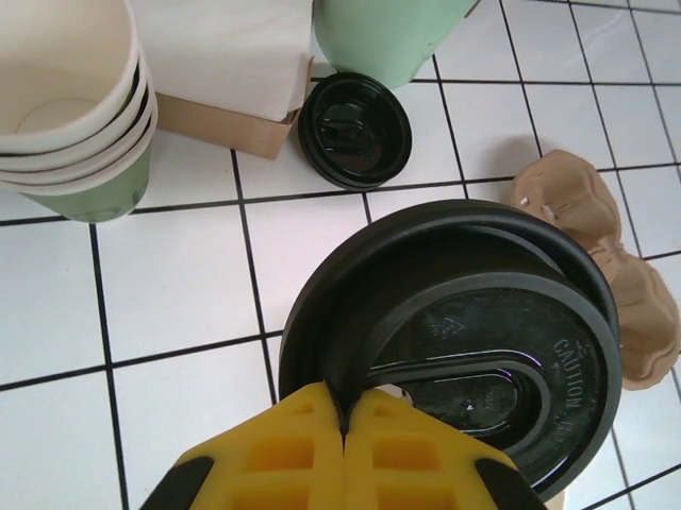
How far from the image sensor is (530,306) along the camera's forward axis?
9.3cm

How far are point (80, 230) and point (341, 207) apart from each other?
18.5cm

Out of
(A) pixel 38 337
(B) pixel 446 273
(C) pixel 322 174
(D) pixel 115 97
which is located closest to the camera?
(B) pixel 446 273

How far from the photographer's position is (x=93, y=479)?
25.3cm

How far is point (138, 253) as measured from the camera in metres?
0.284

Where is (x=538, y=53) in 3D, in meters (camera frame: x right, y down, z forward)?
(0.213, -0.217, 0.442)

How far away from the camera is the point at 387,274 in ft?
0.296

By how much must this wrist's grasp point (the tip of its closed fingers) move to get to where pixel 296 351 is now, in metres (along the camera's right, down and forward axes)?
(-0.011, -0.013, 0.003)

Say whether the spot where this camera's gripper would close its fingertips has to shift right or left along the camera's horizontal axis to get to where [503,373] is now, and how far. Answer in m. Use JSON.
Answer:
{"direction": "right", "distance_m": 0.038}

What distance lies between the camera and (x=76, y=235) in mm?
274

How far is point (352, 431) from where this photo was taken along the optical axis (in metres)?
0.072

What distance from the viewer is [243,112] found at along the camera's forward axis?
0.268 meters

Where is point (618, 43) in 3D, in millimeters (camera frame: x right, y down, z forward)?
(329, -252, 489)

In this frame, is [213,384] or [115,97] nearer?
[115,97]

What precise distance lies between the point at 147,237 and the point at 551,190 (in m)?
0.352

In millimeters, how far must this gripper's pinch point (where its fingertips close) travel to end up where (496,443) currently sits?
42

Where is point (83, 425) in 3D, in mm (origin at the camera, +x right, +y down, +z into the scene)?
(-157, 104, 256)

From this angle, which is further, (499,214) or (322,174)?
(322,174)

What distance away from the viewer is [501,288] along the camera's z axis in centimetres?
8.7

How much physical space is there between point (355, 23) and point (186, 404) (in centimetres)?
29.8

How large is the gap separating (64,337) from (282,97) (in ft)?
0.680

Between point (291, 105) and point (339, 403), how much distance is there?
0.771ft

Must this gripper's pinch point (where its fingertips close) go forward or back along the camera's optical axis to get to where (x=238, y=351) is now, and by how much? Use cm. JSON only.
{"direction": "forward", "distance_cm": 20.0}

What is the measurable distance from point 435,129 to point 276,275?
0.656 feet

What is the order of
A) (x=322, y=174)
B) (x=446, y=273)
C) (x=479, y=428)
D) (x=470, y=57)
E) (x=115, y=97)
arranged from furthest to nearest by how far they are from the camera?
(x=470, y=57), (x=322, y=174), (x=115, y=97), (x=479, y=428), (x=446, y=273)

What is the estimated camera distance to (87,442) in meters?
0.255

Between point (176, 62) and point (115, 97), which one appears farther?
point (176, 62)
